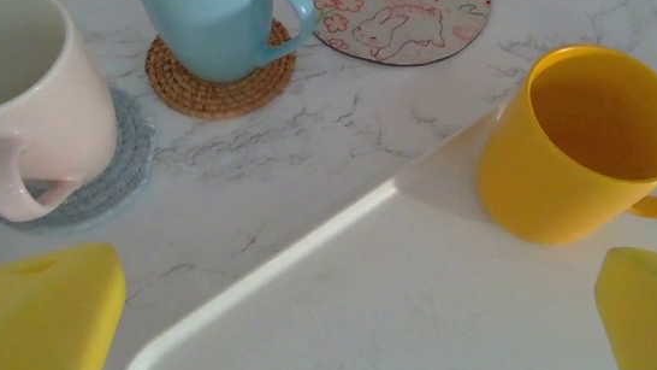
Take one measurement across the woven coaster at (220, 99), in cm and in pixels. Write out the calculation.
Actual span ≈ 9.7 cm
Edge pixels: (148, 74), (282, 90)
Span in pixels = sqrt((282 - 148)^2 + (90 - 74)^2) = 135 px
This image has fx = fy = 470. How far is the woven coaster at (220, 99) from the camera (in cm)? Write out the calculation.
Depth = focal length * actual span / span in pixels = 470 * 9.7 / 135 = 33.8 cm
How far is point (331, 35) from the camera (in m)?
0.369
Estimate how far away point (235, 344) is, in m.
0.249
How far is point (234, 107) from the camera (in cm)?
32.5
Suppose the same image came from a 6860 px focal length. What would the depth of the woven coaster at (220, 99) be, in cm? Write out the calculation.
Depth = focal length * actual span / span in pixels = 6860 * 9.7 / 135 = 492.9 cm
